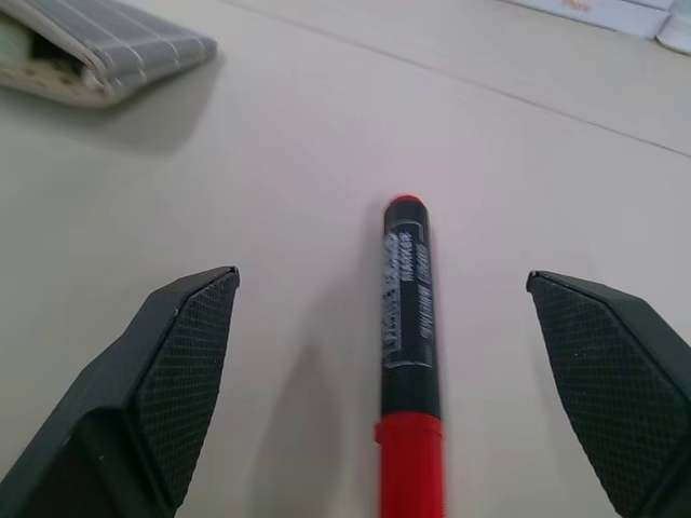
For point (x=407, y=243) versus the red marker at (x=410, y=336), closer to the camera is the red marker at (x=410, y=336).
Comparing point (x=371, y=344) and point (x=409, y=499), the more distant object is point (x=371, y=344).
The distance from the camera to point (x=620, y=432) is 68 millimeters.
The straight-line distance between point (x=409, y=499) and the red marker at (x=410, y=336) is 44 millimeters.
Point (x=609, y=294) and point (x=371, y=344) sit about 79 millimeters from each other.
